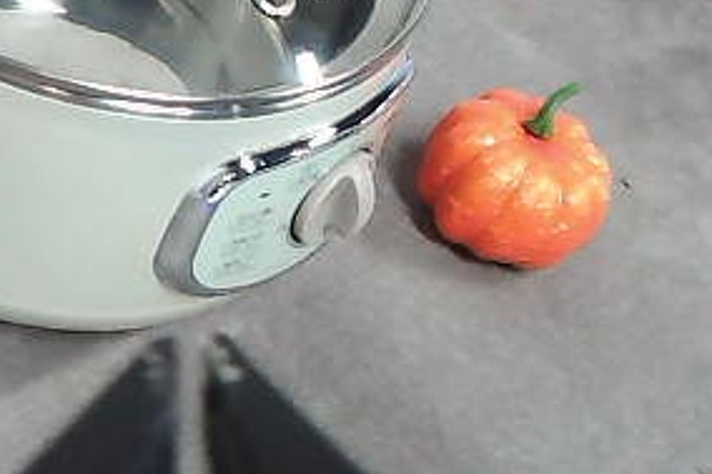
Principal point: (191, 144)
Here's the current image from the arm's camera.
Express the location of the orange pumpkin relative to the camera as a 3D vector in cm, with the axes being x right, y down, z forward. (13.5, 1.6, 47.7)
What would the coordinates of the knob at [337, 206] be in the camera's reference frame (x right, y down, z forward), in cm? (5.1, 2.2, 39.8)
